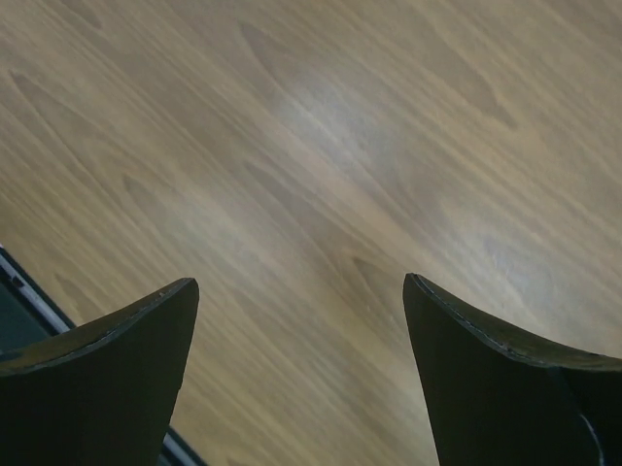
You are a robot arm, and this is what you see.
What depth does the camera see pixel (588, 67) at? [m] 0.232 m
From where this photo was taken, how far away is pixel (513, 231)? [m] 0.241 m
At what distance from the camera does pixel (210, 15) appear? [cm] 26.3 cm
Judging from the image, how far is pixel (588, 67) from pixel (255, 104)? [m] 0.210 m
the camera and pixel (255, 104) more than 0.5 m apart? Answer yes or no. no
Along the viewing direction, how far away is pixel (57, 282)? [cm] 28.7 cm
